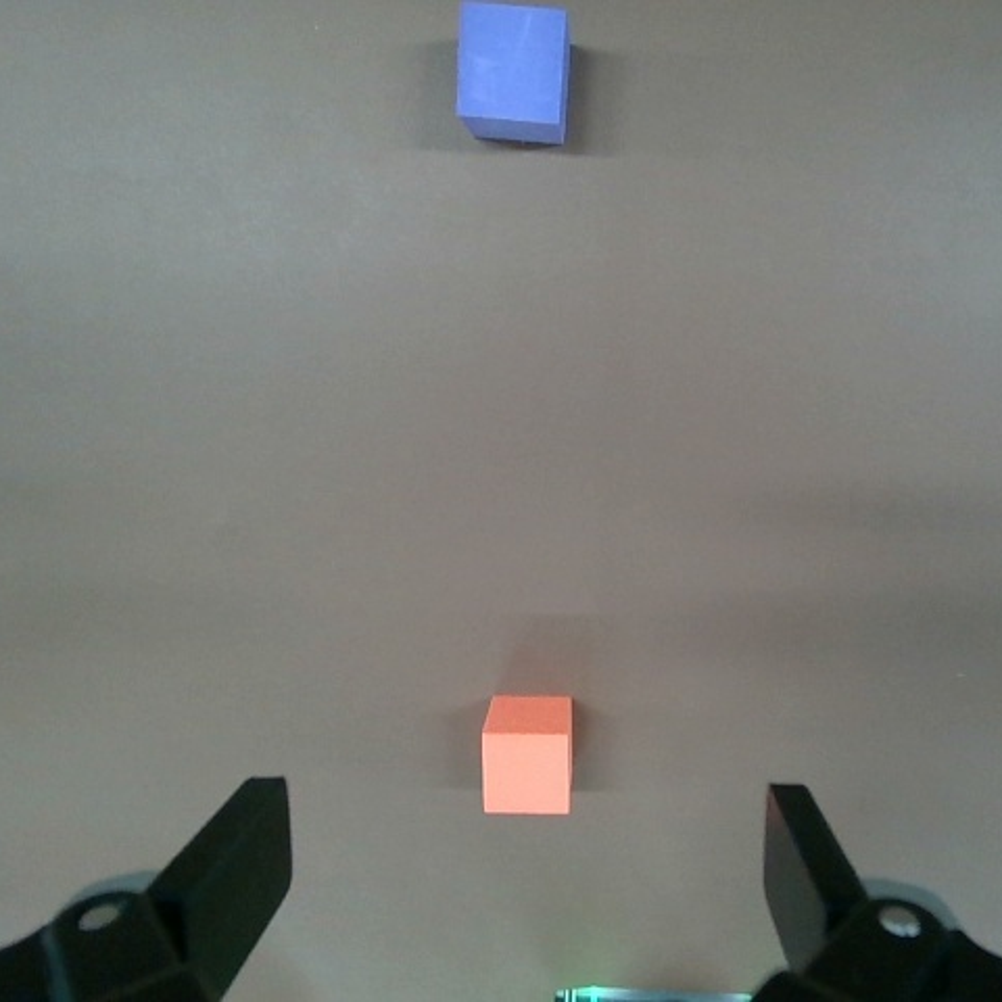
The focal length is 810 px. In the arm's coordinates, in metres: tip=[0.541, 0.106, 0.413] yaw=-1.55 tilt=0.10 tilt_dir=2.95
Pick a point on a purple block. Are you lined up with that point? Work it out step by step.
Purple block: pixel (512, 69)
Where the gripper would land: (578, 462)
Gap right in the picture ≈ -0.032 m
Gap up in the picture ≈ 0.238 m
Picture right, in the arm's axes = (cos(yaw), sin(yaw)) = (cos(-1.55), sin(-1.55)) = (0.021, -1.000)
Picture up, in the arm's axes = (-sin(yaw), cos(yaw)) = (1.000, 0.021)
Move = gap right × picture right + gap up × picture up = -0.032 × (0.021, -1.000) + 0.238 × (1.000, 0.021) = (0.237, 0.037) m
New position = tip + move = (0.541, 0.106) + (0.237, 0.037) = (0.778, 0.143) m
Distance to move = √(0.237² + 0.037²) = 0.240 m
Lined up (within 0.02 m)? 0.240 ≥ 0.02, so no
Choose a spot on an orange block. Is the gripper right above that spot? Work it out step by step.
Orange block: pixel (529, 754)
Where the gripper would land: (578, 462)
Gap right in the picture ≈ -0.037 m
Gap up in the picture ≈ -0.200 m
Picture right, in the arm's axes = (cos(yaw), sin(yaw)) = (cos(-1.55), sin(-1.55)) = (0.021, -1.000)
Picture up, in the arm's axes = (-sin(yaw), cos(yaw)) = (1.000, 0.021)
Move = gap right × picture right + gap up × picture up = -0.037 × (0.021, -1.000) + (-0.200) × (1.000, 0.021) = (-0.201, 0.033) m
New position = tip + move = (0.541, 0.106) + (-0.201, 0.033) = (0.340, 0.139) m
Distance to move = √((-0.201)² + 0.033²) = 0.204 m
Lined up (within 0.02 m)? 0.204 ≥ 0.02, so no
